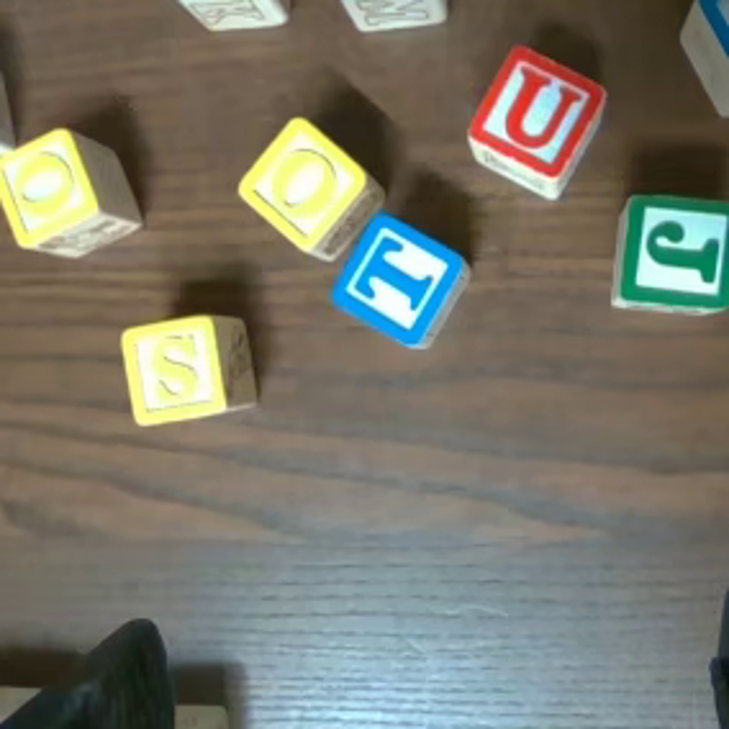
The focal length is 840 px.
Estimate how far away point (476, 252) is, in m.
0.268
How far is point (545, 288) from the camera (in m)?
0.265
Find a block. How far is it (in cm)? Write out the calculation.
Location: (532, 134)
Opposite edges: (485, 97), (586, 148)
Apparent size = √((586 - 485)² + (148 - 97)²) = 113 px
Real size ≈ 3.2 cm
Distance = focal length × real size / apparent size = 840 × 3.2 / 113 = 23.8 cm
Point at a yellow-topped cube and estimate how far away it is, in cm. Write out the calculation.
Location: (309, 188)
Opposite edges: (278, 230), (343, 154)
Apparent size = √((343 - 278)² + (230 - 154)²) = 100 px
Real size ≈ 2.9 cm
Distance = focal length × real size / apparent size = 840 × 2.9 / 100 = 24.4 cm
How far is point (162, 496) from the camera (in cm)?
28.6
